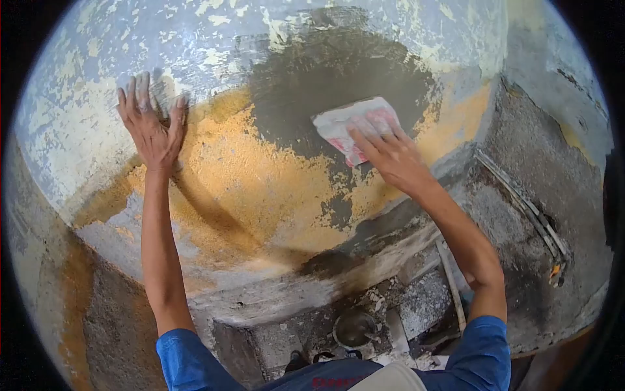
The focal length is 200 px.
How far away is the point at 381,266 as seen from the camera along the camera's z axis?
1096mm

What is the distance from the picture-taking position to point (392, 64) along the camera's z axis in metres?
0.34

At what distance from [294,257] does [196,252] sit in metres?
0.38

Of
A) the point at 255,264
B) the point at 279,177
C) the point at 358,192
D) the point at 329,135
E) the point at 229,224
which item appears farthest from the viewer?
the point at 255,264

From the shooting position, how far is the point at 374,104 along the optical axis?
0.38 metres

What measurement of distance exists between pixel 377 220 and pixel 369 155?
52.0 centimetres

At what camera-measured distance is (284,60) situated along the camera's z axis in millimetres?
283

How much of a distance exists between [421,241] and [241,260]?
100.5 centimetres

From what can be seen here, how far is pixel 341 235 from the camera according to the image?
76.0 centimetres

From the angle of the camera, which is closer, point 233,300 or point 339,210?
point 339,210

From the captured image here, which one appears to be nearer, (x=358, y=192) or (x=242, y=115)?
(x=242, y=115)

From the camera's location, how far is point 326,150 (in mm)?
461

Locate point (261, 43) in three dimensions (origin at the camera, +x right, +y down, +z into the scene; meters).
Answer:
(-0.086, -0.257, 0.247)

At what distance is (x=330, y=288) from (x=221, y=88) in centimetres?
106.4

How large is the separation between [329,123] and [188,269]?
691mm

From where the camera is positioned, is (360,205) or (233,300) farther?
(233,300)

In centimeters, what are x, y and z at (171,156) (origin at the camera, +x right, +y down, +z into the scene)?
(-25.9, -7.9, 29.1)

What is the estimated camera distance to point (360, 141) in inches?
13.19

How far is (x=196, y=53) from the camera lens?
0.713 ft

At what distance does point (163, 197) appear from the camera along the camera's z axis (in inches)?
11.18

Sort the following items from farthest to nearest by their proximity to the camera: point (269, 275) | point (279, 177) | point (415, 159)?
point (269, 275) > point (279, 177) > point (415, 159)

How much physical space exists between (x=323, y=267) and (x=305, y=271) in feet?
0.27

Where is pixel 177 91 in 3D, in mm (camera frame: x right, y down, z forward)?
(-237, -187, 249)
